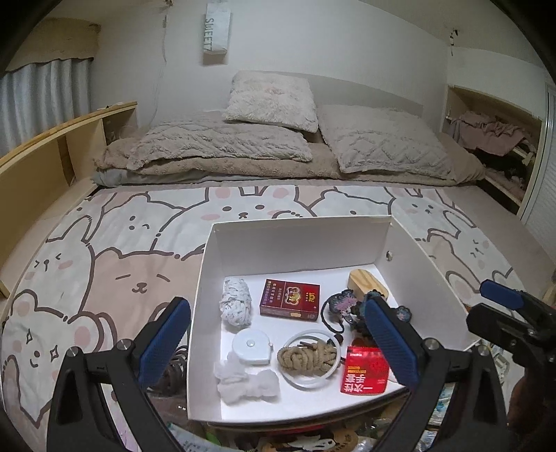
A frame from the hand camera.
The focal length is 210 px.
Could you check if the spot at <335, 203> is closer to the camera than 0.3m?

No

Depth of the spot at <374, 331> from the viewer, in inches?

3.7in

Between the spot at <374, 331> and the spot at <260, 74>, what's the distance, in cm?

104.0cm

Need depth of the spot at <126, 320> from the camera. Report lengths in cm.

27.5cm

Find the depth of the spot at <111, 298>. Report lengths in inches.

11.8in

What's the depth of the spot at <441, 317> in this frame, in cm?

21.4cm

